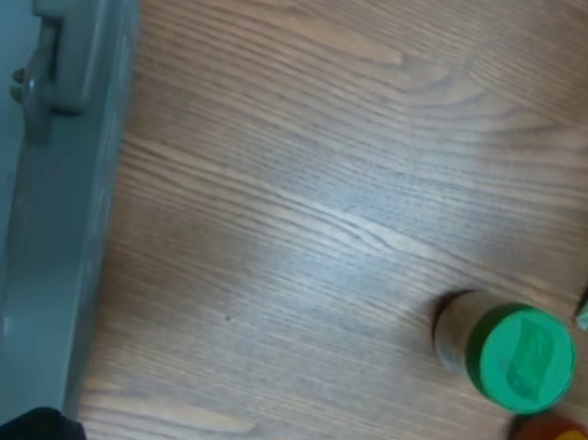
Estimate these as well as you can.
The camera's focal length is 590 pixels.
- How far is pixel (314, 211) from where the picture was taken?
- I'd say 42.0 cm.
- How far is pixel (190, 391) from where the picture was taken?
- I'd say 41.3 cm.
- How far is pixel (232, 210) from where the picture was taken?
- I'd say 41.4 cm.
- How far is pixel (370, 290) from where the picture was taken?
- I'd say 42.5 cm.
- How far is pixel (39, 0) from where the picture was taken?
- I'd say 13.8 cm.
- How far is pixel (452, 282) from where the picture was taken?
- I'd say 43.2 cm.
